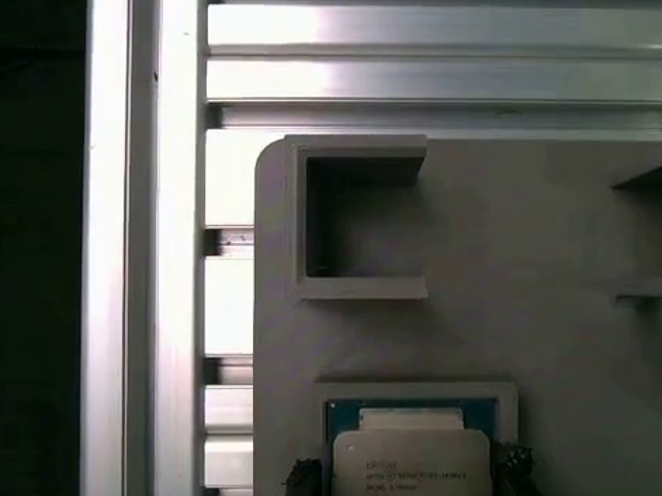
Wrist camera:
What's the range from the camera to the fixture plate at x=558, y=240 in centimetres? Just the number.
16
Let me know the depth of point x=101, y=326. Measure in centimetres. Just the number.
18
How far is point x=72, y=330 from me, looking through this camera in centimetres? Just the number.
104
Point x=349, y=25 — depth in centimetres? Just the number.
18
Tell me the distance from the viewpoint to point x=274, y=246. Measure in centimetres. Just the number.
17
what is distance of point x=579, y=418 to the camera
Measure in centimetres. Just the number.
16
Which is further off, point x=211, y=179 or point x=432, y=457?
point x=211, y=179
Tell me how far it is between point x=211, y=179 and the fixture plate at x=558, y=240. Measure in centimetres. Just the number.
11
